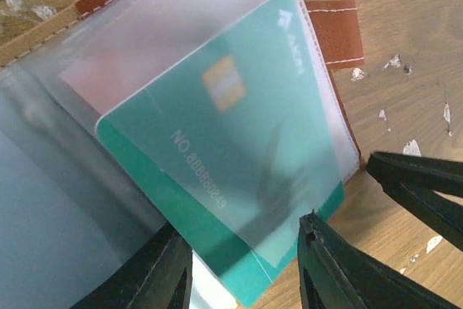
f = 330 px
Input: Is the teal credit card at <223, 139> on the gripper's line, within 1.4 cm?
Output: No
